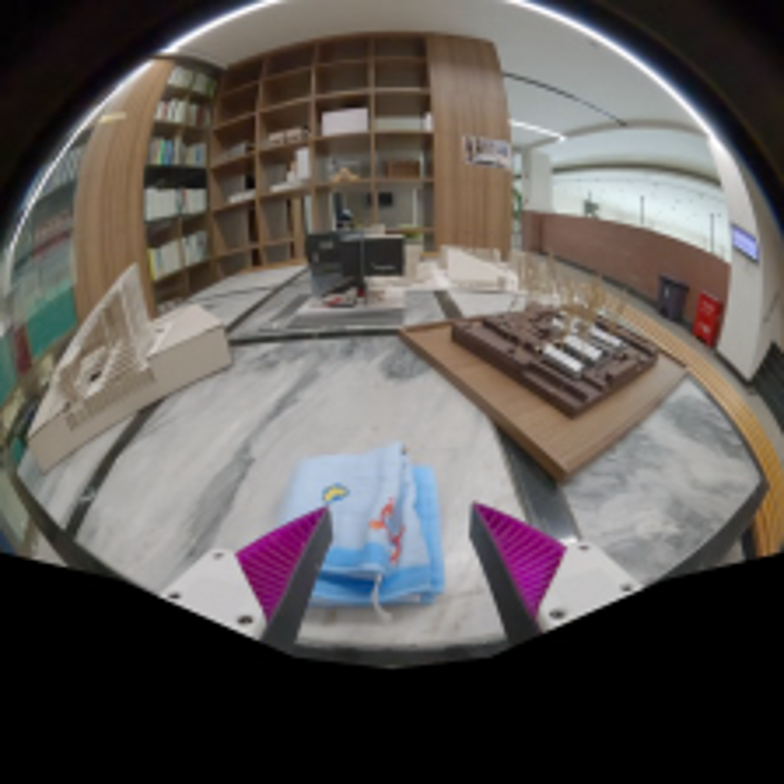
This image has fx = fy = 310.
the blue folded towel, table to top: 5 cm
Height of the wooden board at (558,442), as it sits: 2 cm
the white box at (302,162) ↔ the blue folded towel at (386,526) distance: 298 cm
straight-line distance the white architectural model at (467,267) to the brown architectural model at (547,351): 77 cm
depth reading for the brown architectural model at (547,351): 45 cm
